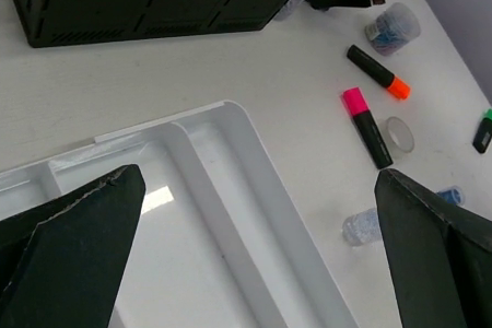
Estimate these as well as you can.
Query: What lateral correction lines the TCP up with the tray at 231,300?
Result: left by 0.028m
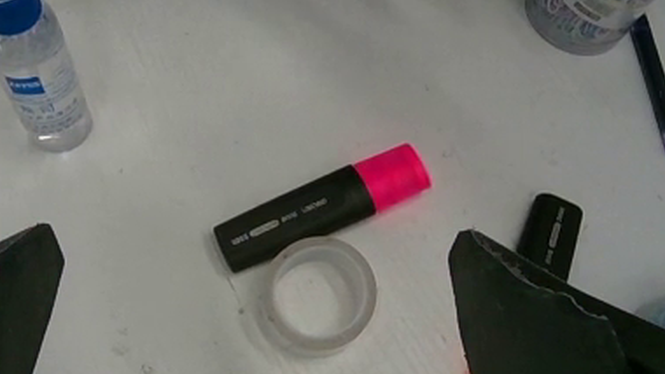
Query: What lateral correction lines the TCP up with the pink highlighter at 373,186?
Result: right by 0.048m
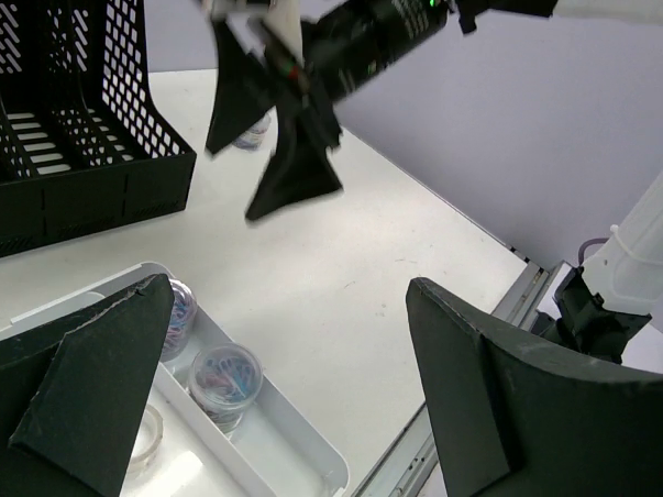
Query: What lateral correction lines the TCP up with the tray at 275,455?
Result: left by 0.018m
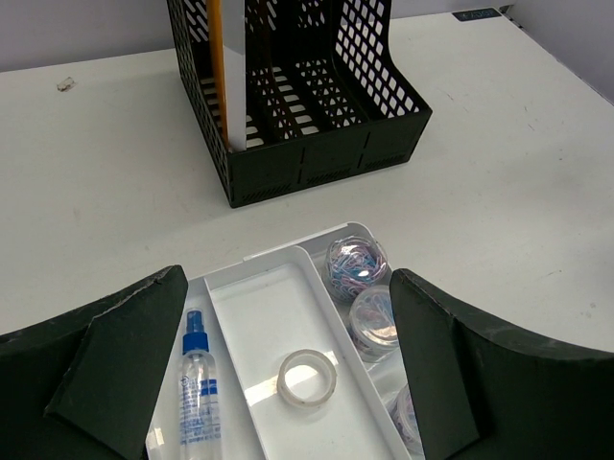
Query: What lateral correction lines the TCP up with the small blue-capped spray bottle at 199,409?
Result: left by 0.077m
